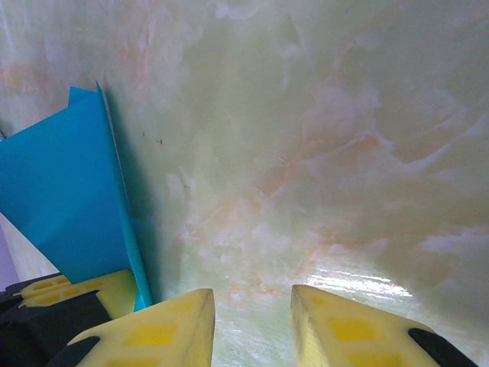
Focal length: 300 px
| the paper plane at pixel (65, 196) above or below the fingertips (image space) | above |
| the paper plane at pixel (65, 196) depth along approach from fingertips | 3.8in |
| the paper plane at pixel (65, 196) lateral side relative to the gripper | left |
